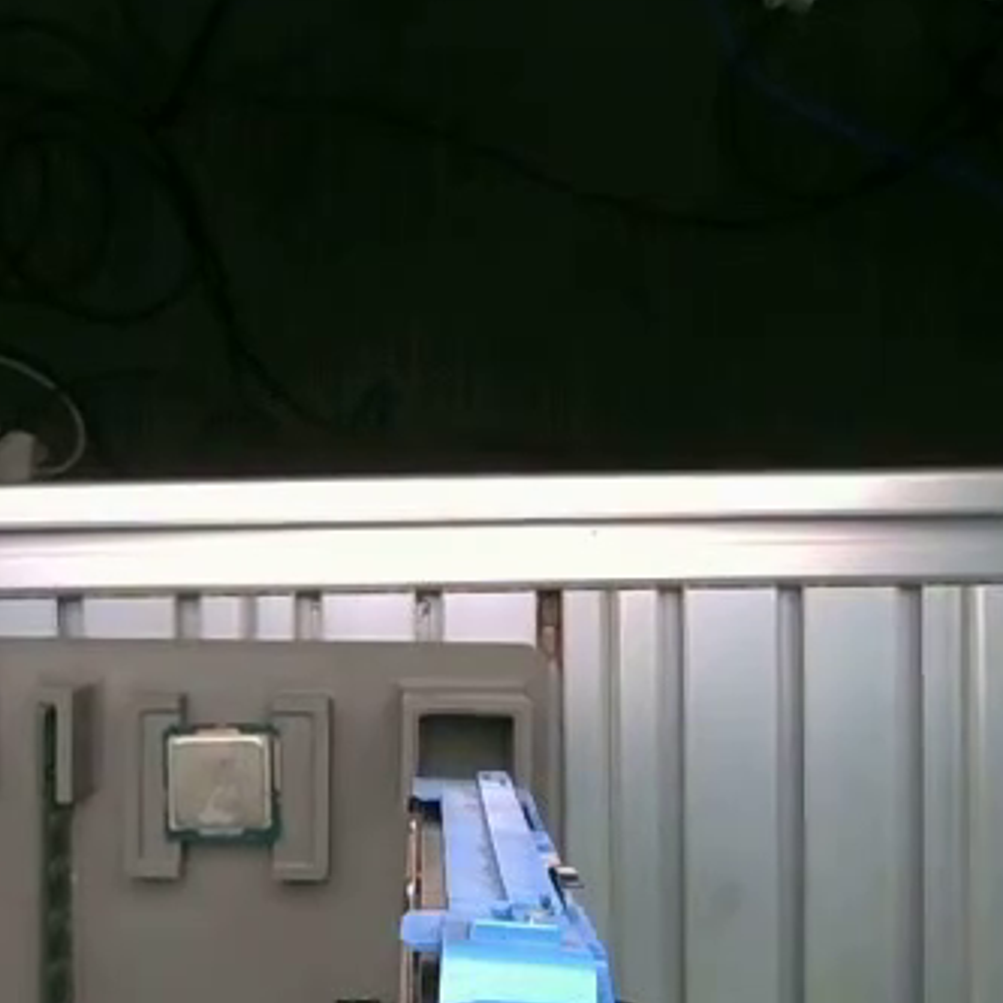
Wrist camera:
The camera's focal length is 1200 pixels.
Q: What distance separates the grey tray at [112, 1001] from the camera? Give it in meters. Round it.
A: Close to 0.39 m.
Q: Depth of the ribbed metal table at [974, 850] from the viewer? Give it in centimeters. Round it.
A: It's roughly 40 cm from the lens.
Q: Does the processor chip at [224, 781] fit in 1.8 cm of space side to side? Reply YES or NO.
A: NO.
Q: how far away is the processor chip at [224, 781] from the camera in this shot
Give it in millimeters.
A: Roughly 376 mm.
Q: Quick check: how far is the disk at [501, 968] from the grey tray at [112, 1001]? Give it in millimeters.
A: They're about 291 mm apart.
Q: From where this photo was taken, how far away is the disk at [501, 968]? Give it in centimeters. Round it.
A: Maybe 14 cm.
